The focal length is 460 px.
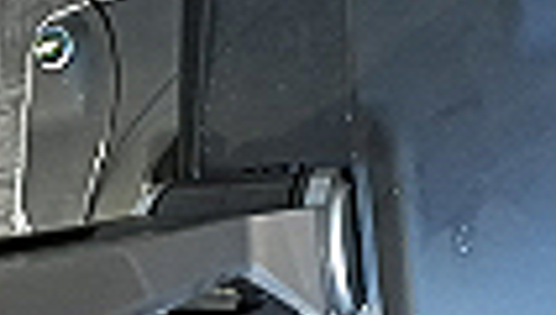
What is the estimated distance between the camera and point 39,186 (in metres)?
0.543

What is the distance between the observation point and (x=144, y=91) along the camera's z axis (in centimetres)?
50.5

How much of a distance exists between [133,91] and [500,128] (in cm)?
37.2

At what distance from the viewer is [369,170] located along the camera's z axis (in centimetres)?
39.9

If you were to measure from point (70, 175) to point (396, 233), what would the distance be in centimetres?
36.9

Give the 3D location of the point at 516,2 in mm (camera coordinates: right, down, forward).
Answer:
(198, -129, 375)

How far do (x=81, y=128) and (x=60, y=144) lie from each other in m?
0.035

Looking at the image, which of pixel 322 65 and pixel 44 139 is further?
pixel 44 139

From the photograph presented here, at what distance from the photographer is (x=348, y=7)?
441mm

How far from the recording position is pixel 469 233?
14.18 inches

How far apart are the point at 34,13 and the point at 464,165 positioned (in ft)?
2.887

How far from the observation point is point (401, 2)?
416mm

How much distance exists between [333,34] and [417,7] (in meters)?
0.082

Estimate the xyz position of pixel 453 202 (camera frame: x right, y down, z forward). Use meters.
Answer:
(0.141, 0.036, 0.369)

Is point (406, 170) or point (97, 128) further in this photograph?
point (97, 128)

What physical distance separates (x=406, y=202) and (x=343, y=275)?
0.287ft

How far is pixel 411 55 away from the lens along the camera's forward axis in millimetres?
404

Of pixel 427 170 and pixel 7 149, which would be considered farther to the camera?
pixel 7 149

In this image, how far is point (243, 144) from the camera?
47.0 centimetres

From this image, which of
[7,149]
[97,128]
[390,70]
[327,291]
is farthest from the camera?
[7,149]

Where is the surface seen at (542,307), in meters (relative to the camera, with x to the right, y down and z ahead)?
(0.190, 0.107, 0.331)

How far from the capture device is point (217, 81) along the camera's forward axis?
49.4 centimetres

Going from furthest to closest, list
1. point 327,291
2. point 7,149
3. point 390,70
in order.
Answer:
point 7,149 → point 390,70 → point 327,291
